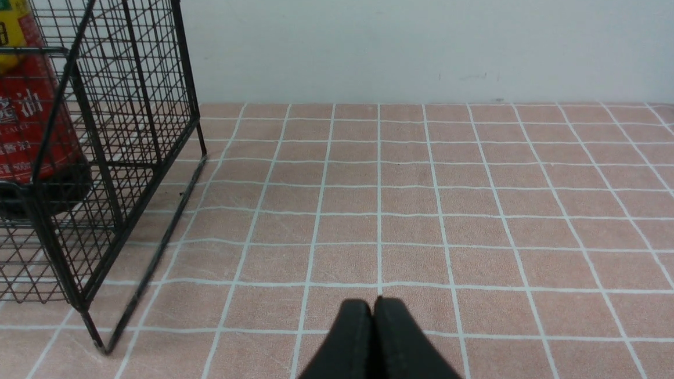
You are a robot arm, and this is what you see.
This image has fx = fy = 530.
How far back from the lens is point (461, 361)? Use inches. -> about 12.2 in
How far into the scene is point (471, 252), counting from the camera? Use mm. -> about 390 mm
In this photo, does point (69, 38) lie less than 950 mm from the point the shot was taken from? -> yes
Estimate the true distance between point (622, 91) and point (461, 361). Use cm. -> about 43.5 cm
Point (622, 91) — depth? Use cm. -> about 59.4 cm
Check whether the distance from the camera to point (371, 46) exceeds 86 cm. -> no
